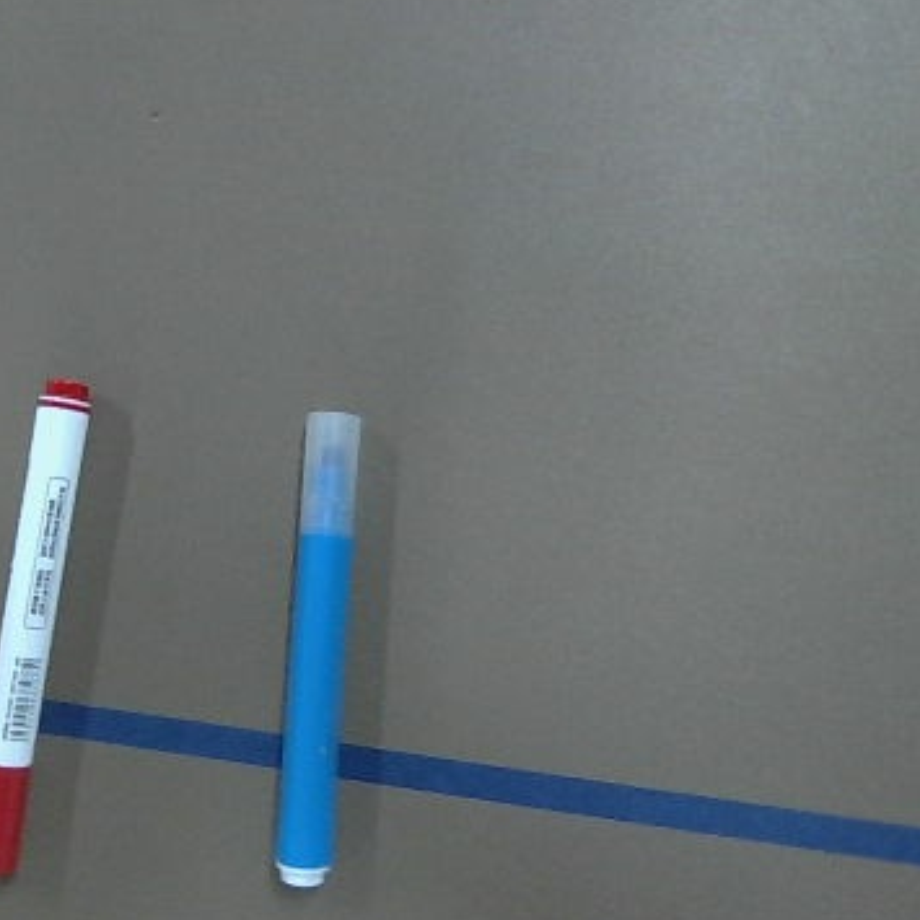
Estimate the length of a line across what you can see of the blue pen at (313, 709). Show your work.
Physical span ≈ 13.3 cm
Edges: (302, 885), (333, 412)
Span in pixels = √((333 − 302)² + (885 − 412)²) = 474 px
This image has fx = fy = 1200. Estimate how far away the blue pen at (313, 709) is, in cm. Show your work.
Distance from the camera = focal length × physical span ÷ span in pixels = 1200 × 13.3 ÷ 474 = 33.7 cm
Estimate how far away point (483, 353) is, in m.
0.352
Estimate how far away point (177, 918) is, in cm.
34.7
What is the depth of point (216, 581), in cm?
35.5
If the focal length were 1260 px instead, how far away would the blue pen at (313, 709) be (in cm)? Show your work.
Distance from the camera = focal length × physical span ÷ span in pixels = 1260 × 13.3 ÷ 474 = 35.4 cm
